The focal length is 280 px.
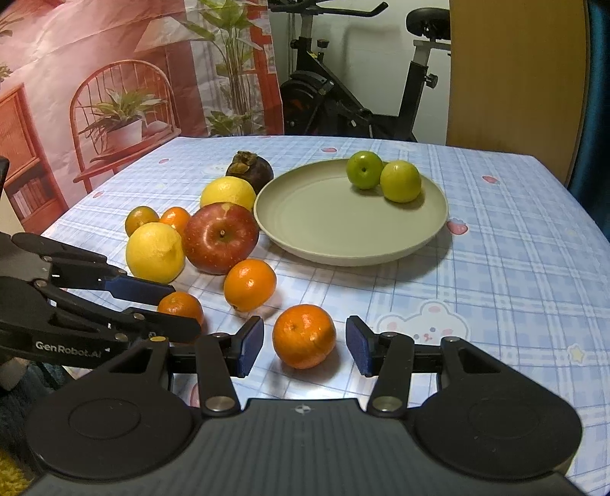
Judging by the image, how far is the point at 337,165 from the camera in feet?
1.185

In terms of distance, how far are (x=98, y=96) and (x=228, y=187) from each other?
35.92 inches

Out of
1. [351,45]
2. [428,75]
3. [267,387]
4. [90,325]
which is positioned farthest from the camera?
[351,45]

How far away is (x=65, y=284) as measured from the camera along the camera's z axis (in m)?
0.150

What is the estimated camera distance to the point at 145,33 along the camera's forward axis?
69.7cm

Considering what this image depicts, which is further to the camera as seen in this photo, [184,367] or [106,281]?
[106,281]

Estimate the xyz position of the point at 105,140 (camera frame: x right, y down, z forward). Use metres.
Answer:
(-0.716, -0.407, 0.807)

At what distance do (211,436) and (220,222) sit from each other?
7.73 inches

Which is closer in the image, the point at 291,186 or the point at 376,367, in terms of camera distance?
the point at 376,367

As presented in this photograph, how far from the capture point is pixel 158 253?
0.221 m

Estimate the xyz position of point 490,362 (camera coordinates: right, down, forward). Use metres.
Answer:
(0.055, 0.032, 0.066)

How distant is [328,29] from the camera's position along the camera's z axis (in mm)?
1223

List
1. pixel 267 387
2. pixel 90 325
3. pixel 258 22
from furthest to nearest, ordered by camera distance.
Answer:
pixel 258 22
pixel 267 387
pixel 90 325

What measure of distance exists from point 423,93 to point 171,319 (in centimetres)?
135.5

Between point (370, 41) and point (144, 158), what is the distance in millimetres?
1205

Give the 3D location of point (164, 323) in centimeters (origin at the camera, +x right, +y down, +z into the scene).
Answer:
(-8.4, 4.4, 15.9)

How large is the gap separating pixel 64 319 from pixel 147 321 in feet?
0.173

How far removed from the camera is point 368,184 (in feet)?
1.047

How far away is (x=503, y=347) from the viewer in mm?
162

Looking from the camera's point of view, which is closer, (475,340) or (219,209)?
(475,340)

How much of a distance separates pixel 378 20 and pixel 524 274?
1.398m

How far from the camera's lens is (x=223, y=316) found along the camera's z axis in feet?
0.711

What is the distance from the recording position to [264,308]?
219 millimetres
